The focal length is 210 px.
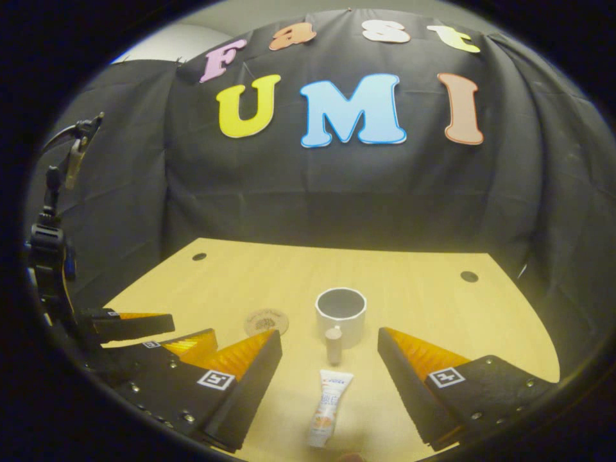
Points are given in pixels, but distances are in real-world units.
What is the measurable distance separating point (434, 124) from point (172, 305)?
937mm

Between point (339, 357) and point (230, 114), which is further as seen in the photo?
point (230, 114)

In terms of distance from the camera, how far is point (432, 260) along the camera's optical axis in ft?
1.75

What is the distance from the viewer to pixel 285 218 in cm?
80.5

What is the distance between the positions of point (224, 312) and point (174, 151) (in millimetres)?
960

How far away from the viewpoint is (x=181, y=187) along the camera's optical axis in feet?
2.94

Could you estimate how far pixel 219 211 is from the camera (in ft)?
2.97

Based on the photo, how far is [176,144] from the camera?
0.83 metres

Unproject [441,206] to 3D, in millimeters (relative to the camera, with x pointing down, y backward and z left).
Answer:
(-103, -598, -438)

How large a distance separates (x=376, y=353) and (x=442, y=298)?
0.21 metres

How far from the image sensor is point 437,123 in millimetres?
493

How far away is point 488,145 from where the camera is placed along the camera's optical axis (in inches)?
17.81

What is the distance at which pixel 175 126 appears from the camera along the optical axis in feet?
2.62

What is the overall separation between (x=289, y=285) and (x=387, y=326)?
250mm

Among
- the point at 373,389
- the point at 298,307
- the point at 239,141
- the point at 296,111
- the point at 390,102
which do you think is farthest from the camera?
the point at 239,141

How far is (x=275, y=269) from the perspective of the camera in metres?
0.56

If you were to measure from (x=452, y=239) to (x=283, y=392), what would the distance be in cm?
72.2

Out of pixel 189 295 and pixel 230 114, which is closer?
pixel 189 295

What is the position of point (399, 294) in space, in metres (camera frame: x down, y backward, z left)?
(0.153, -0.404, -0.196)

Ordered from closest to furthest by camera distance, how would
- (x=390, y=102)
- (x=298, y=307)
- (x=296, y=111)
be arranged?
(x=298, y=307), (x=390, y=102), (x=296, y=111)

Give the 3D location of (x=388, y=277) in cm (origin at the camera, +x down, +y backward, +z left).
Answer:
(12.6, -47.7, -19.6)

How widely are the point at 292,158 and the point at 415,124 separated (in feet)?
1.42

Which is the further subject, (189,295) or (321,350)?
(189,295)
